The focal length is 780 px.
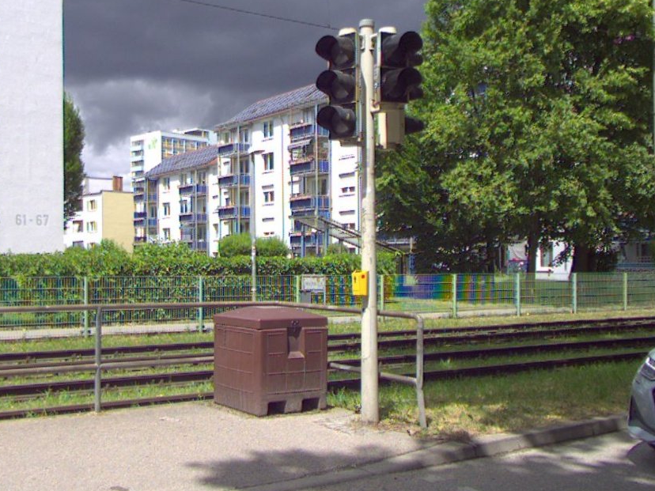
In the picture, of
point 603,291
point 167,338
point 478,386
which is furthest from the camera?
point 603,291

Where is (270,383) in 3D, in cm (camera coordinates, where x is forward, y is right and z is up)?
(660, -50, -113)

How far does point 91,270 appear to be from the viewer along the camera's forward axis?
15.9 m

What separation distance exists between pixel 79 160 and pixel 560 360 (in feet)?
109

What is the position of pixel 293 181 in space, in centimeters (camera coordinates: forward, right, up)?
(6588, -300, 514)

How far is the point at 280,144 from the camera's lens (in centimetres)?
6715

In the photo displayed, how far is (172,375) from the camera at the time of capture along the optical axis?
9834 mm

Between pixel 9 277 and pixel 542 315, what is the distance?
1280 cm

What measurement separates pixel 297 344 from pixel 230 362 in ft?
1.95

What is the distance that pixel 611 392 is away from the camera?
8.04 metres

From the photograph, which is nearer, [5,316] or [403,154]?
[5,316]

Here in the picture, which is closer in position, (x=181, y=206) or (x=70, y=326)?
(x=70, y=326)

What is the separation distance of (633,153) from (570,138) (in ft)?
7.76

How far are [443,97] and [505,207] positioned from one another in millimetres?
4993

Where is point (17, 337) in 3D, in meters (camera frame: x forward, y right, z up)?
(12.62, -5.29, -1.51)

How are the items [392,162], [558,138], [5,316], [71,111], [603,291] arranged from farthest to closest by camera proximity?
[71,111]
[603,291]
[392,162]
[558,138]
[5,316]

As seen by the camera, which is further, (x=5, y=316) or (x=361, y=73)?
(x=5, y=316)

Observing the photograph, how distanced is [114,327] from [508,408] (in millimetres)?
9210

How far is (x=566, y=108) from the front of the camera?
2614 cm

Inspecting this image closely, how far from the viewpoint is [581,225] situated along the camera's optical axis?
27.0m

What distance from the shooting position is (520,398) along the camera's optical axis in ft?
24.4

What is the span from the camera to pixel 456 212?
26755 mm

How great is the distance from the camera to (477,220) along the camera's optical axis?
26287 mm
